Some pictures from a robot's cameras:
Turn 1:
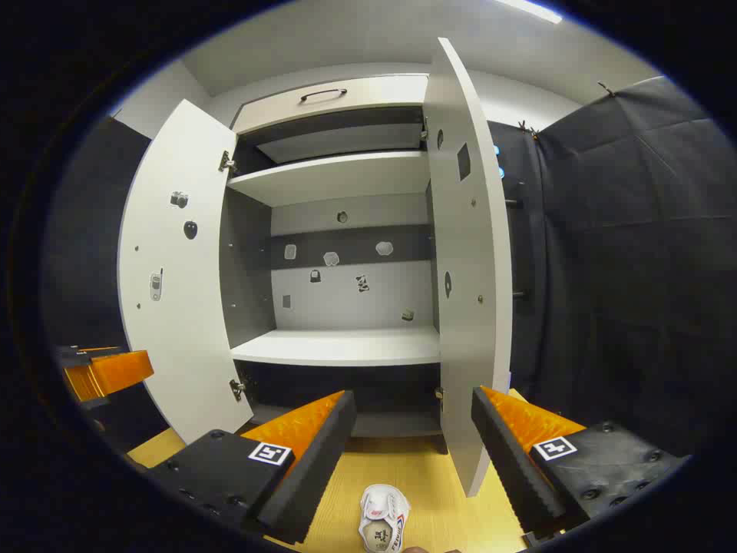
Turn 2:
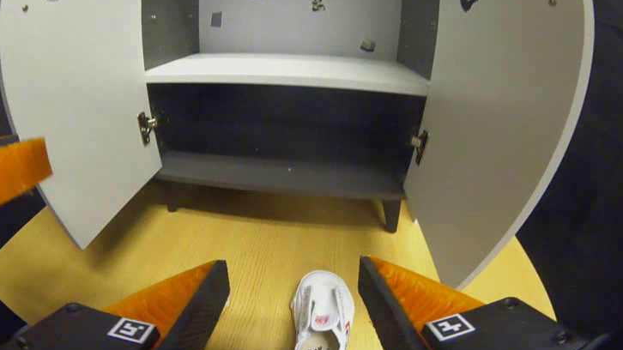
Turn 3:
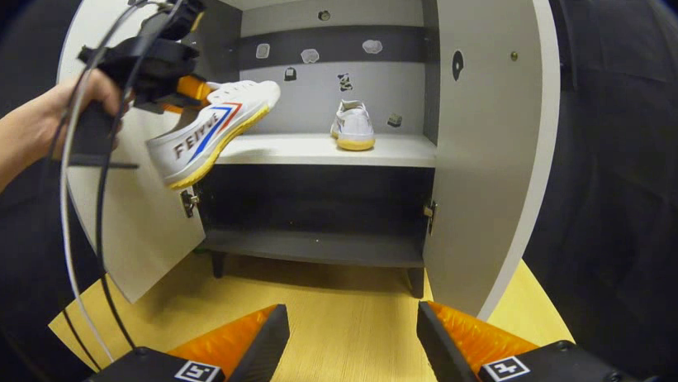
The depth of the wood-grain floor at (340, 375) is 32cm.
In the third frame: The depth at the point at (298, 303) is 49cm.
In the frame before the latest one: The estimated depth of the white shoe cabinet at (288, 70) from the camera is 38cm.
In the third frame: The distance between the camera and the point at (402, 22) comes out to 52cm.
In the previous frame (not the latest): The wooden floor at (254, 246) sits 48cm from the camera.
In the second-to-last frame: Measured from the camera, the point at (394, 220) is 52cm away.
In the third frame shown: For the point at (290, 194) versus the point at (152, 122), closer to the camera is the point at (152, 122).
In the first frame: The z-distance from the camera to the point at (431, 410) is 47cm.
